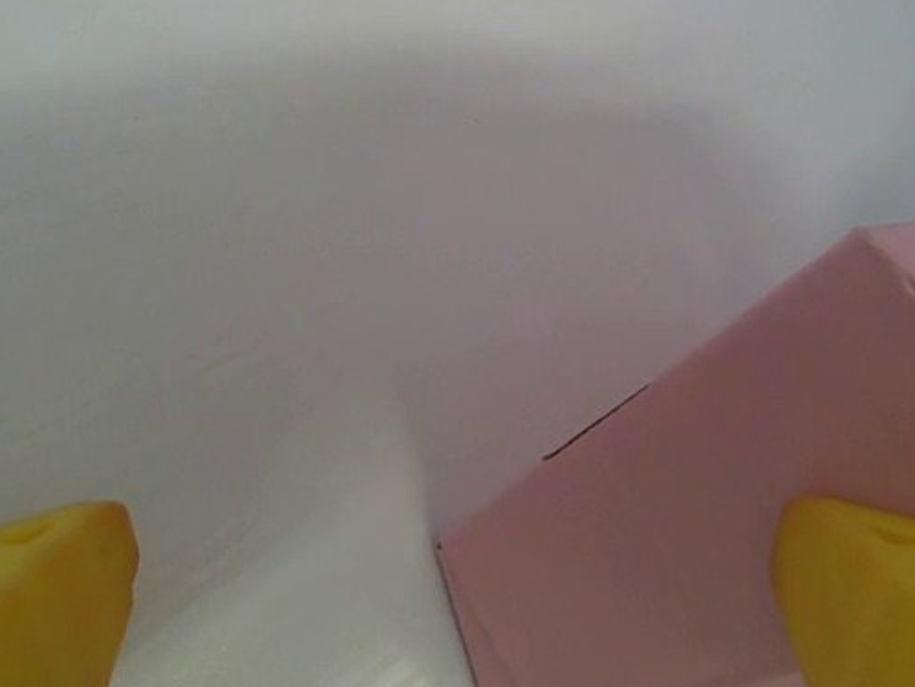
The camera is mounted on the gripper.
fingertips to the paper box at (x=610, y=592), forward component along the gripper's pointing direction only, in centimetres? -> The paper box at (x=610, y=592): 1.2 centimetres.
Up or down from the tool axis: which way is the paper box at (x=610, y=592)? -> It's down.
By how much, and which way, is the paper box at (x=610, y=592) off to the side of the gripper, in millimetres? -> Maybe 27 millimetres right.
